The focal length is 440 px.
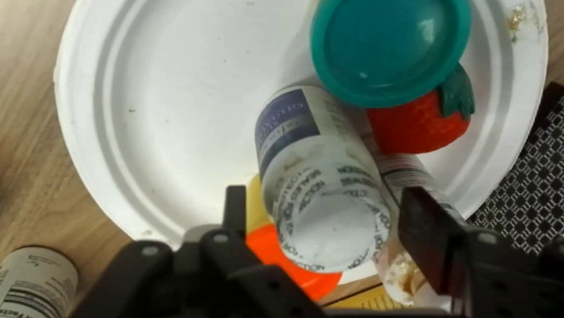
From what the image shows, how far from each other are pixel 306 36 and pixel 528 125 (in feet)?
0.366

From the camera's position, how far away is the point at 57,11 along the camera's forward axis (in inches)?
7.29

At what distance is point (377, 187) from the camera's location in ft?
0.502

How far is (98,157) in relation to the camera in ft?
0.677

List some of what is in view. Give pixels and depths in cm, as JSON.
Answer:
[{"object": "white plastic bottle", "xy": [311, 162], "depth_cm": 15.5}, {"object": "round white plate", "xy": [195, 81], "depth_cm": 20.7}]

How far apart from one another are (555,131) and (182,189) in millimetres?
184

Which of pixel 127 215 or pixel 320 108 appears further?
pixel 127 215

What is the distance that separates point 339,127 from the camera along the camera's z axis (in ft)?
0.569

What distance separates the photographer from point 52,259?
9.97 inches

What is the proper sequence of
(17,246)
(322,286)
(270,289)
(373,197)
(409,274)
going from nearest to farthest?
(270,289) → (373,197) → (409,274) → (322,286) → (17,246)

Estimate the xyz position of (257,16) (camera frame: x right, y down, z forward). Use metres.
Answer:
(-0.011, -0.063, 0.193)

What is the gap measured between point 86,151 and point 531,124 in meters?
0.209

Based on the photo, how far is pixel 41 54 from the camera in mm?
195

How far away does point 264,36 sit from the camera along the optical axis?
0.653 ft

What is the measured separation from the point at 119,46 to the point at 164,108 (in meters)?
0.039

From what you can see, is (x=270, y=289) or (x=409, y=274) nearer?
(x=270, y=289)

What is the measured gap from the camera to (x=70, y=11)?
0.186 m

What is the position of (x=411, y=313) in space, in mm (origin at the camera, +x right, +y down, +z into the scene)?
(28, 34, 100)
